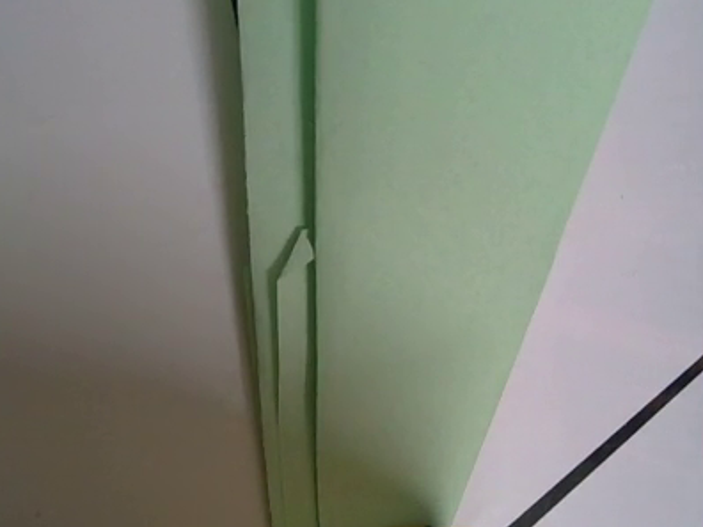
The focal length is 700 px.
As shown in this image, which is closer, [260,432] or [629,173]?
[260,432]

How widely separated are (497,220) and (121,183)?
0.153 ft

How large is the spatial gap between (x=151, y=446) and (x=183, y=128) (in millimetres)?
30

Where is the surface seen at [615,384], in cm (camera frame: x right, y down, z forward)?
(4.8, 2.2, 12.4)

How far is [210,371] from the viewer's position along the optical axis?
71mm

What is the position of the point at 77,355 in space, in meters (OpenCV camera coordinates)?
(-0.024, 0.008, 0.063)

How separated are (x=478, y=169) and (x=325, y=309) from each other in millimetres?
26

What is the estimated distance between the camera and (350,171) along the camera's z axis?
0.074 meters

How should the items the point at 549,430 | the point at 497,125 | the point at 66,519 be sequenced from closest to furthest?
the point at 66,519
the point at 497,125
the point at 549,430

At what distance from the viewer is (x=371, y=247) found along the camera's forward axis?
7.7cm

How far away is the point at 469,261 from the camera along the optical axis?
0.285 ft

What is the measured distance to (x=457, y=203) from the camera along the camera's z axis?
8.4 centimetres

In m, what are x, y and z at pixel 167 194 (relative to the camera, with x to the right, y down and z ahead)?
(-0.017, -0.006, 0.067)

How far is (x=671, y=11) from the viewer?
4.71 inches

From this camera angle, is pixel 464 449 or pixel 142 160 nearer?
pixel 142 160

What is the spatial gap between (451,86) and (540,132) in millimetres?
19

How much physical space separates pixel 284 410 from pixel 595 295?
0.063m

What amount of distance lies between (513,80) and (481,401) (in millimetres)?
43

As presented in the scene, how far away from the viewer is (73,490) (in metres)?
0.064

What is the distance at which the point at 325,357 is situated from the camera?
0.250 ft

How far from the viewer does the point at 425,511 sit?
90 mm

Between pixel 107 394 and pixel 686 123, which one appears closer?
pixel 107 394

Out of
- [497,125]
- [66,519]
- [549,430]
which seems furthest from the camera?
[549,430]
